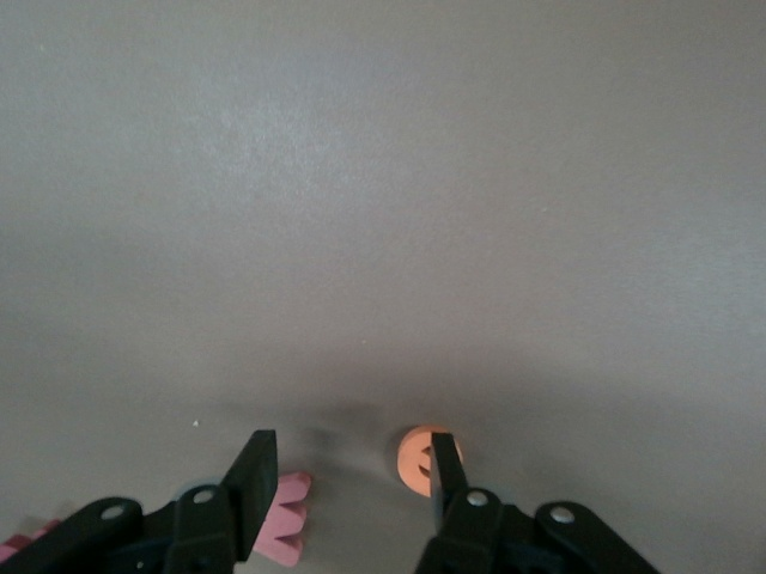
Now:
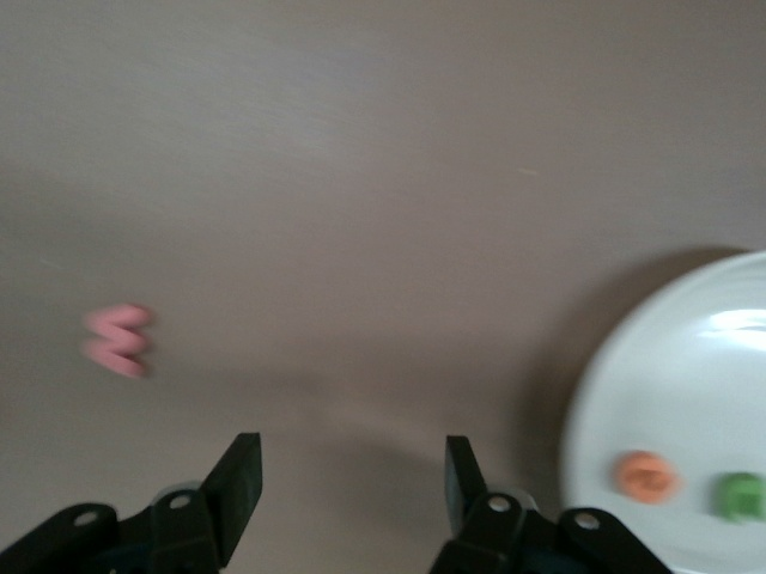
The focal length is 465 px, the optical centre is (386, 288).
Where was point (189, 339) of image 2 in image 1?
[369, 517]
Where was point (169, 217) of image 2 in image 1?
[350, 370]
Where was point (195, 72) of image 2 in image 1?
[388, 198]
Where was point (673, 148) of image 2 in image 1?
out of view
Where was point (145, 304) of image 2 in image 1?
[316, 475]
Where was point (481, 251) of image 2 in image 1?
[730, 410]
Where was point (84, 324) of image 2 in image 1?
hidden
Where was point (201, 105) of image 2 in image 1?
[394, 238]
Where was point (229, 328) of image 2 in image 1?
[418, 504]
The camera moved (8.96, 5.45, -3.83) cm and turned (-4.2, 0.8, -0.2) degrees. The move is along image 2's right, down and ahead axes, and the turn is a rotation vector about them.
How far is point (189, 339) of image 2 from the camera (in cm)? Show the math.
Same point in image 1: (369, 517)
Lens distortion: small
With the camera's turn undone = (369, 517) rotated by (4.2, -0.8, 0.2) degrees = (362, 476)
Parallax in x = 362 - 189 = 173 px
Pixels from centre = 362 - 386 = -24 px
Depth = (focal length * move right - pixels from centre * move ahead) / parallax = (465 * 8.96 - (-24) * (-3.83)) / 173 = (4166.4 - 91.92) / 173 = 4074.48 / 173 = 23.6 cm
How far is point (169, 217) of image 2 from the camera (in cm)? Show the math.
Same point in image 1: (350, 370)
Lens distortion: small
With the camera's turn undone = (350, 370) rotated by (4.2, -0.8, 0.2) degrees = (344, 335)
Parallax in x = 344 - 169 = 175 px
Pixels from centre = 344 - 386 = -42 px
Depth = (focal length * move right - pixels from centre * move ahead) / parallax = (465 * 8.96 - (-42) * (-3.83)) / 175 = (4166.4 - 160.86) / 175 = 4005.54 / 175 = 22.9 cm
